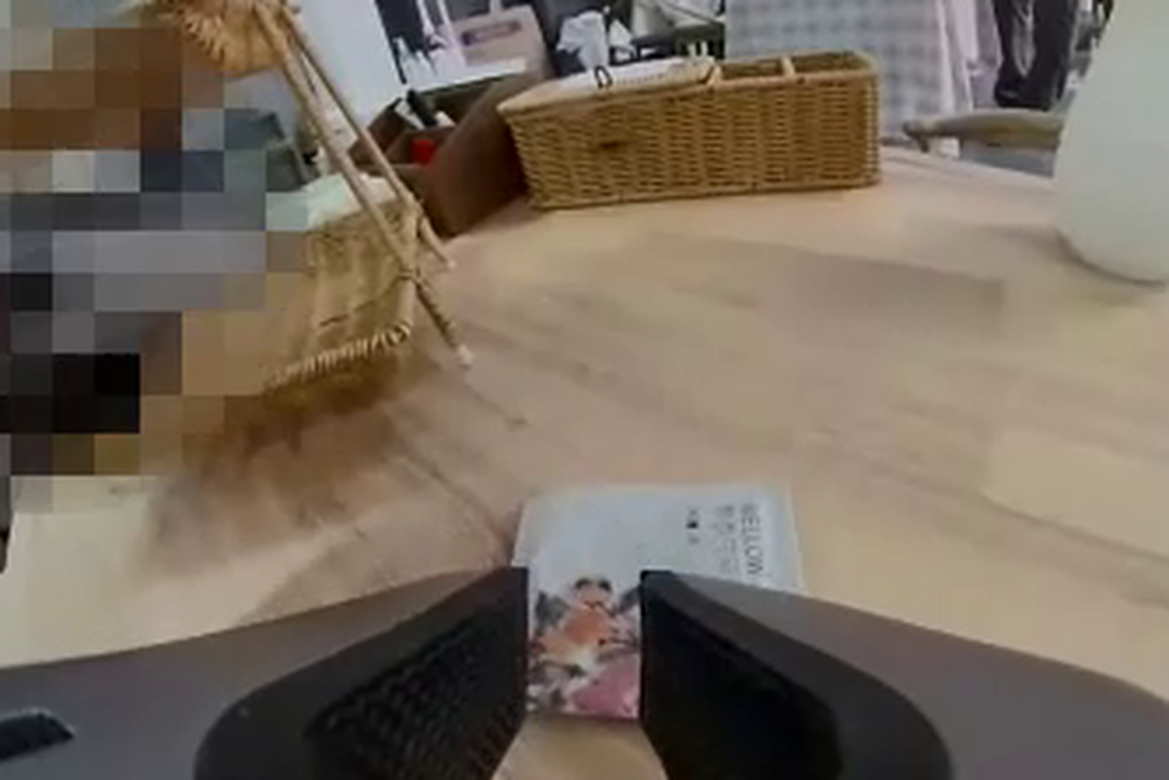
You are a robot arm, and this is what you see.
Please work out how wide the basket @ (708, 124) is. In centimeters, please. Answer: Looks like 10.8 centimeters.
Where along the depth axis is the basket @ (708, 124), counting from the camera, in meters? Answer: Around 0.398 meters.
